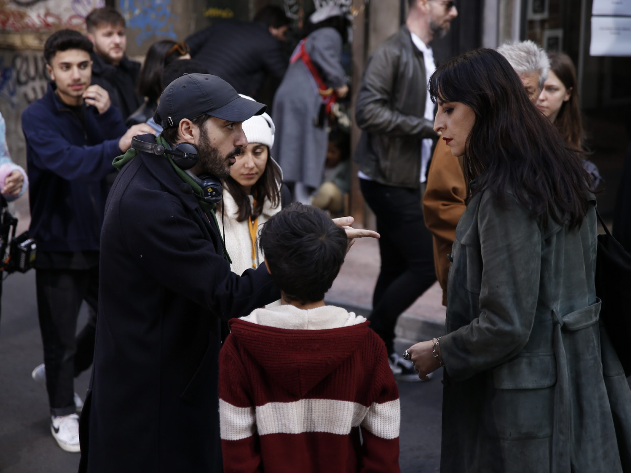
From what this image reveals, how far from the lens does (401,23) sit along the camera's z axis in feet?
24.6

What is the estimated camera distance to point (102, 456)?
98.5 inches

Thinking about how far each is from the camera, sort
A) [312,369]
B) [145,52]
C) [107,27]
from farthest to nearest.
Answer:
[145,52] > [107,27] > [312,369]

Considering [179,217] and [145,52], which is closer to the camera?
[179,217]

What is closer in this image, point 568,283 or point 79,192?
point 568,283

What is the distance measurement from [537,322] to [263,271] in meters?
0.84

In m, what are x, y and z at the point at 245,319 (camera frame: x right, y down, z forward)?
(-0.19, 0.23, 2.18)

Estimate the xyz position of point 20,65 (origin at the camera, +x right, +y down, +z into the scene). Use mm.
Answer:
(-3679, -2133, 9879)

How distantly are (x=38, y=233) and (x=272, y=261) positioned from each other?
234 cm

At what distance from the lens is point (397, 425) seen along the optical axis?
7.30 ft

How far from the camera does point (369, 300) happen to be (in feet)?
21.0

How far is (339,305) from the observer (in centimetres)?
626

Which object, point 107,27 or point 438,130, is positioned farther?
point 107,27

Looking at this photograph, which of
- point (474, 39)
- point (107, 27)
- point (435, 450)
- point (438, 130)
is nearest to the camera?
point (438, 130)

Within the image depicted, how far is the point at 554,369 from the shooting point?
2349 mm

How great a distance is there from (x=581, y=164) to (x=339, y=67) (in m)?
5.12

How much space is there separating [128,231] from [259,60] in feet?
17.3

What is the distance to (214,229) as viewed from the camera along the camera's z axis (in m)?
2.59

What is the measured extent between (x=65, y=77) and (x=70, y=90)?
7 centimetres

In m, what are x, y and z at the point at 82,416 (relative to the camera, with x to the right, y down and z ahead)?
(-0.79, 0.61, 2.69)

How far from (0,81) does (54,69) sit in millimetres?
6285

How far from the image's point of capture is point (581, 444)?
2389mm

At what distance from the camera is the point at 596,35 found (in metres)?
6.18
